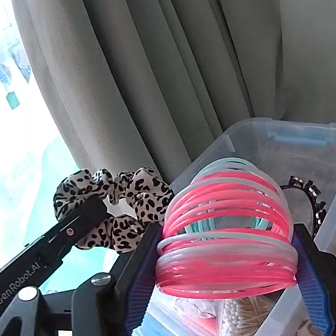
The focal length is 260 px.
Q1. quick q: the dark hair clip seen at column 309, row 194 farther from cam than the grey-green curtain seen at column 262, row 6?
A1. no

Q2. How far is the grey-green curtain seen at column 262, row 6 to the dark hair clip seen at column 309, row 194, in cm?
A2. 33.7 cm

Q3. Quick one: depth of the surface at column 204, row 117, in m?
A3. 0.494 m

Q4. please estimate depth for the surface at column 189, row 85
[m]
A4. 0.452 m

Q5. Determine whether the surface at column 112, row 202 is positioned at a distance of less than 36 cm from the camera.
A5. yes

